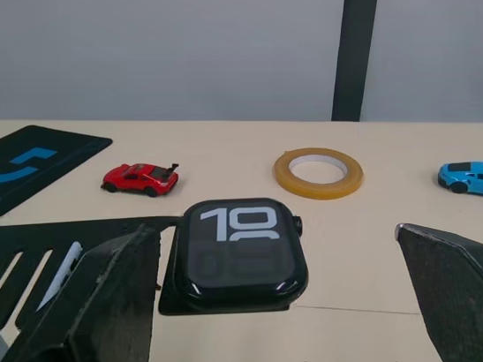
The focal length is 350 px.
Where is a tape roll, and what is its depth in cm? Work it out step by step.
Location: (317, 191)
Opposite edges: (274, 173), (362, 173)
Size in the image = 362 − 274 = 88 px
True size ≈ 11.4 cm
Depth = focal length × true size ÷ size in the image = 350 × 11.4 ÷ 88 = 45.3 cm
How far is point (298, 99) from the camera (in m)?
0.738
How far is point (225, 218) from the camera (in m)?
0.119
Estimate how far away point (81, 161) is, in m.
0.543
